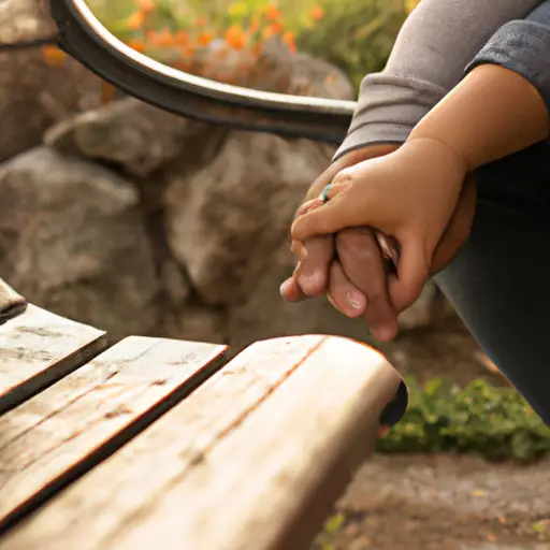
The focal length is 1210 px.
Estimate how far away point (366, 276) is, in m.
0.687
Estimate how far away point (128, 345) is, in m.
0.749
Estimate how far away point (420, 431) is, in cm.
192.9
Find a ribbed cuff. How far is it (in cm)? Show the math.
Position in the image: (388, 111)
Opposite edges: (333, 158), (430, 83)
Span in the image = √((430 - 333)² + (158 - 83)²) = 123 px
Physical span ≈ 8.1 cm
Distance from the camera = focal length · physical span / span in the image = 1210 · 8.1 / 123 = 79.7 cm
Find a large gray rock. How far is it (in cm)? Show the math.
Position in the image: (132, 136)
Opposite edges: (48, 132), (210, 141)
Span in the image = √((210 - 48)² + (141 - 132)²) = 162 px
Physical span ≈ 29.6 cm
Distance from the camera = focal length · physical span / span in the image = 1210 · 29.6 / 162 = 221.1 cm
